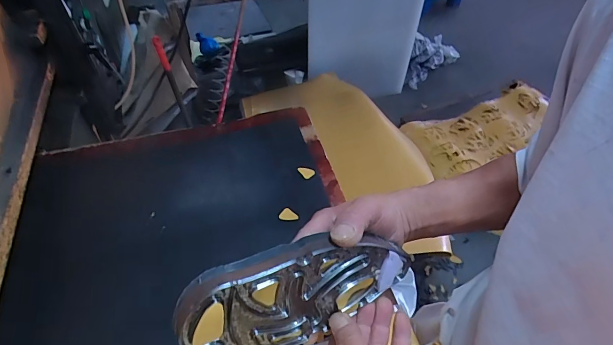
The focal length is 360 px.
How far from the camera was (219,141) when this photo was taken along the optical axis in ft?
2.338

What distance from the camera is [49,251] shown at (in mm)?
565

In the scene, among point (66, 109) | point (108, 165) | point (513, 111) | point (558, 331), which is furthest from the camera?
point (513, 111)

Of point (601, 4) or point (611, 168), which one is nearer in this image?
point (611, 168)

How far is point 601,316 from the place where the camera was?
0.708ft

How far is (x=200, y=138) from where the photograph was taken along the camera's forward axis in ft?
2.386

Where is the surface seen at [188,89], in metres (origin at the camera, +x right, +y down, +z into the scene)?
(-0.586, -0.411, 1.760)

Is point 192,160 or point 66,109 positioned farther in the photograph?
point 66,109

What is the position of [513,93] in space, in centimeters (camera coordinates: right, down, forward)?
(111.9, -42.8, 191.9)

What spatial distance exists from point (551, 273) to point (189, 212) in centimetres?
51.7

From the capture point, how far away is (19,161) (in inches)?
22.27

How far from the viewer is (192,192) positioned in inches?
24.80

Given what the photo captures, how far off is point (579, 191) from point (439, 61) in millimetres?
2245

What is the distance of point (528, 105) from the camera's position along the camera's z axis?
183.0 centimetres

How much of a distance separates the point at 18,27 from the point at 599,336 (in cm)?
95.4

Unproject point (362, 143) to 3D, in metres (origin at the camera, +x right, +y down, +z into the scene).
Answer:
(0.266, -0.139, 1.681)

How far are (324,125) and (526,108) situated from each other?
107.4cm

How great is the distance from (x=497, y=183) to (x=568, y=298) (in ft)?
0.576

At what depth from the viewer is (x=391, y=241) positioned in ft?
1.217

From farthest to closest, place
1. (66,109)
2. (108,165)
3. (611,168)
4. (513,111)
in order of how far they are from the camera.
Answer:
(513,111), (66,109), (108,165), (611,168)

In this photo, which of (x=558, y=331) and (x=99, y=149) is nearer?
(x=558, y=331)

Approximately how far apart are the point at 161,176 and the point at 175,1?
1.297m

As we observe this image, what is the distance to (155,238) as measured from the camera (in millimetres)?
583
